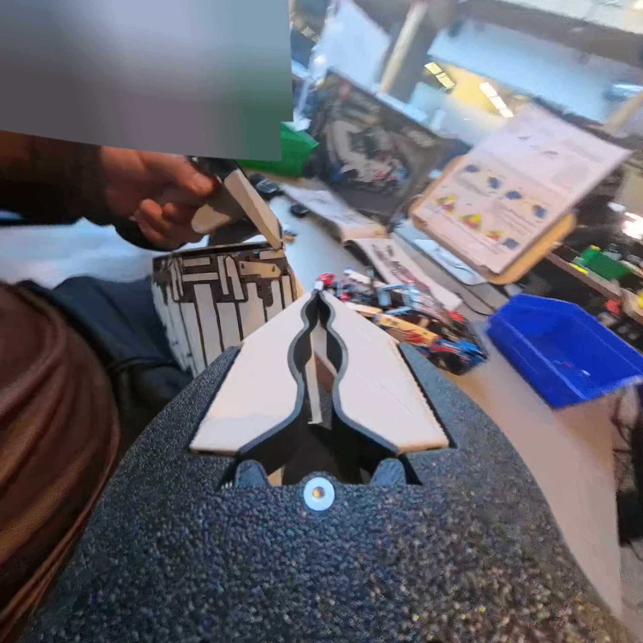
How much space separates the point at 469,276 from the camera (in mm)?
822

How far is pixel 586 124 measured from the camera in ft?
2.31

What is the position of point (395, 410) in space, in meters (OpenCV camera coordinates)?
(0.020, 0.024, 0.073)

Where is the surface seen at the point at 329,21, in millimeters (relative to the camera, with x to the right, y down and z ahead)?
(79, -2879, 2587)

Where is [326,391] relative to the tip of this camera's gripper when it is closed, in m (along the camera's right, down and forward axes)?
(0.007, 0.105, 0.197)

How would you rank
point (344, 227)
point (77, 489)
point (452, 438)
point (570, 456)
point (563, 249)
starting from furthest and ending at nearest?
point (563, 249), point (344, 227), point (570, 456), point (77, 489), point (452, 438)

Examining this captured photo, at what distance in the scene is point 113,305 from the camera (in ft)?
1.29

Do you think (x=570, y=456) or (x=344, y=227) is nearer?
(x=570, y=456)

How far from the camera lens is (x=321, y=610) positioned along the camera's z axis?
3.9cm

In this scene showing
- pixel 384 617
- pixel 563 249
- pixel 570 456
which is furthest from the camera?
pixel 563 249

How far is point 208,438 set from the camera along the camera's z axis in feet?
0.21

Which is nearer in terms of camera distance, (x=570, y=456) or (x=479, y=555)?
(x=479, y=555)

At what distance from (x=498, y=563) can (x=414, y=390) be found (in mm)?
40

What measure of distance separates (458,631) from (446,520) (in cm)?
1.4

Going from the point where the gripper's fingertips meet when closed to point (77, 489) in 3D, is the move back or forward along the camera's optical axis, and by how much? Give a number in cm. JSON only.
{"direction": "forward", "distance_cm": 4.5}

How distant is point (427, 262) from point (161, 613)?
0.83m

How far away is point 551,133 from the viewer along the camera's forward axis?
71.0 cm

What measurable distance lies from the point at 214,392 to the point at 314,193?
797 millimetres

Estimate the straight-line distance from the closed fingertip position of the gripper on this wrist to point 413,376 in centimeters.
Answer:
8.1

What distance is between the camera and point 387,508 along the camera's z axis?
5.0cm

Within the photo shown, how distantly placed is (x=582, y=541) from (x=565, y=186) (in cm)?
74.3

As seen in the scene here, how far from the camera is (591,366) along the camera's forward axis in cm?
63.5

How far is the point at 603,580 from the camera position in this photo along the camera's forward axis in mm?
281

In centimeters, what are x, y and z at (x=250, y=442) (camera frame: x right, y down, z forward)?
(-1.7, 2.9, 6.4)

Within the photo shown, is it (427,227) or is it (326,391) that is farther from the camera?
(427,227)

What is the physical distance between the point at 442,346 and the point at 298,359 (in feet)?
1.17

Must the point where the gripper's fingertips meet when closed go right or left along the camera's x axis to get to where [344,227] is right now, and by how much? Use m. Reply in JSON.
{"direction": "right", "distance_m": 0.052}
